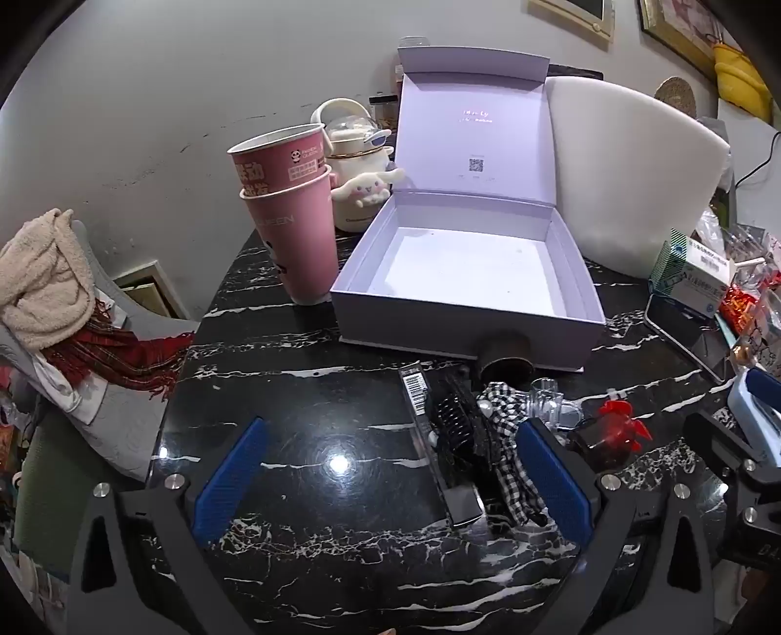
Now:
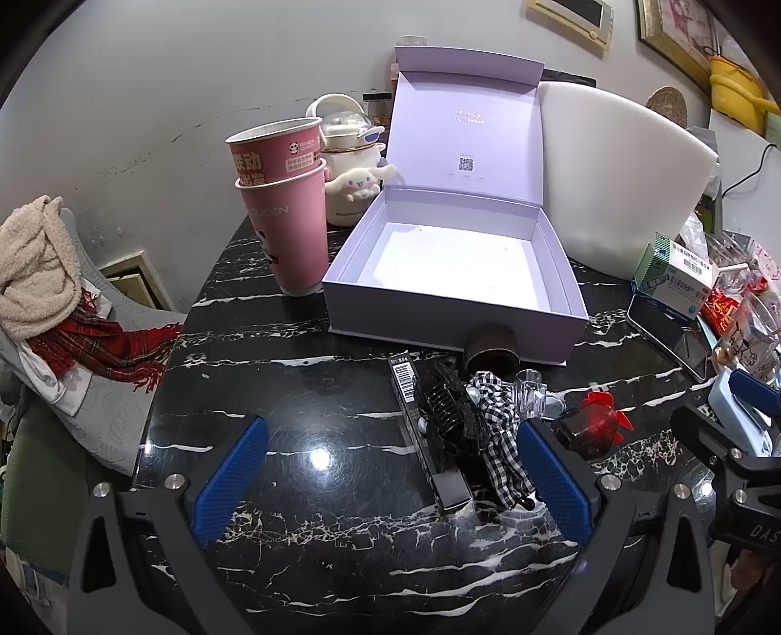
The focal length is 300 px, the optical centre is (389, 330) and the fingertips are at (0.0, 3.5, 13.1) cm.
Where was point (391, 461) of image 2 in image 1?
[402, 474]
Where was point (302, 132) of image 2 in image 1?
[304, 139]
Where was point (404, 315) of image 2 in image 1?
[415, 324]
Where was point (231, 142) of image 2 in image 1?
[233, 152]
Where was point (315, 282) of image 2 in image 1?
[325, 291]
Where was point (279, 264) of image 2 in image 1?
[287, 273]
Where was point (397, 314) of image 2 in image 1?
[408, 323]
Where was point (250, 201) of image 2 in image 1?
[255, 211]
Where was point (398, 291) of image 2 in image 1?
[408, 300]
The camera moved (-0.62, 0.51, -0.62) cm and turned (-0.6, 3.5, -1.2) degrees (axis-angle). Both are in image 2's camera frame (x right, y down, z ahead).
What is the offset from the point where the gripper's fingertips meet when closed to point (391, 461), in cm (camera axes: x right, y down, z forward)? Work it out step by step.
In image 1: (402, 474)
Lens distortion: small
Corrected for the turn = (402, 474) rotated by (0.6, -3.5, 1.2) degrees = (381, 470)
Shift in x = 381 - 391 = -10 px
Pixels from centre = 381 - 389 = -8 px
Depth = (focal length × move right - pixels from centre × move ahead) / shift = (300 × (-0.62) - (-8) × (-0.62)) / (-10) = (-186 - 4.96) / (-10) = -190.96 / (-10) = 19.1 cm
Right of the camera ≈ 0.2 cm
Down from the camera ≈ 8.9 cm
Offset = (right, down, depth) - fingertips = (0.2, 8.9, 19.1) - (0.0, 3.5, 13.1) = (0.2, 5.4, 6.0) cm
Between the fingers? no
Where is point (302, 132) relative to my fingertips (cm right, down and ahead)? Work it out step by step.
In image 1: (304, 139)
Lens distortion: too large to triangulate
Estimated depth ≈ 19.2 cm
Right of the camera ≈ -6.8 cm
Down from the camera ≈ -15.6 cm
Offset = (right, down, depth) - fingertips = (-6.8, -15.6, 19.2) - (0.0, 3.5, 13.1) = (-6.8, -19.1, 6.1) cm
Between the fingers? no
